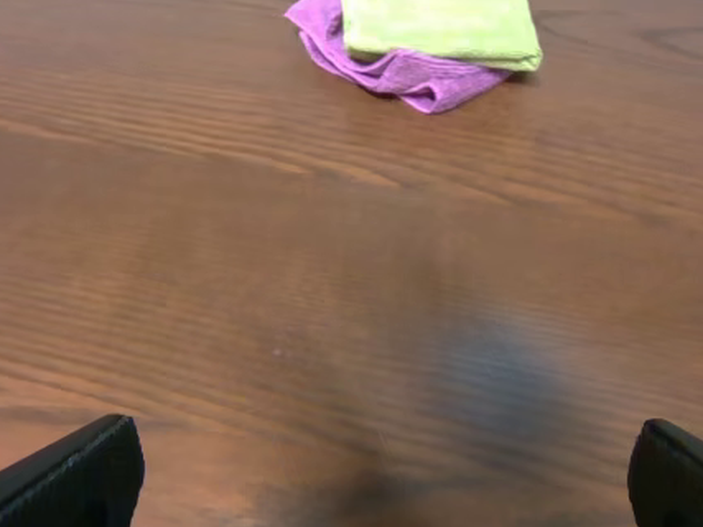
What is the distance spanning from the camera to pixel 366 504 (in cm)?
24.2

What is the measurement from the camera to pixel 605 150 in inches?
15.12

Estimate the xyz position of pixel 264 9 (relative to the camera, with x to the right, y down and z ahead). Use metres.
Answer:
(-0.083, -0.243, 0.510)

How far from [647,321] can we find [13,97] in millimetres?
481

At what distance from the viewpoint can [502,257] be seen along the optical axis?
325 mm

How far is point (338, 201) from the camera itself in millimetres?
355

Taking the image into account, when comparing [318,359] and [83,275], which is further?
[83,275]

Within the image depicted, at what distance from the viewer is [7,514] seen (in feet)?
0.22

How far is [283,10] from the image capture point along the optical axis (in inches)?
19.97

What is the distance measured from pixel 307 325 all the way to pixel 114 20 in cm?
37.7

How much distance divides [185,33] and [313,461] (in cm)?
39.9

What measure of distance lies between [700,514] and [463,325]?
224mm

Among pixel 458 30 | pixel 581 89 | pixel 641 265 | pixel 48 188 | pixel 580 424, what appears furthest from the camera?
pixel 581 89

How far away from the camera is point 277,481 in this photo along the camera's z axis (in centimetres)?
24.9

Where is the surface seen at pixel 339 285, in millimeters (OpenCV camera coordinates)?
(-6, 13, 314)

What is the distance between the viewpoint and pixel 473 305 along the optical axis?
0.30 m

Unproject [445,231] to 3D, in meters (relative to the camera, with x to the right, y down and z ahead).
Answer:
(0.060, -0.021, 0.339)

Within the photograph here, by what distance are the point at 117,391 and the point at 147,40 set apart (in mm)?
335

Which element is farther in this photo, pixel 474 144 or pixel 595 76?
pixel 595 76

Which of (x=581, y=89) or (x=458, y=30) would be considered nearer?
(x=458, y=30)

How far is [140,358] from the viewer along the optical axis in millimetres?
289

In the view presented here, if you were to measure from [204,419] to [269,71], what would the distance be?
0.973 ft

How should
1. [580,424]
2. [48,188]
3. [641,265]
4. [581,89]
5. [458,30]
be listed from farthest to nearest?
[581,89], [458,30], [48,188], [641,265], [580,424]
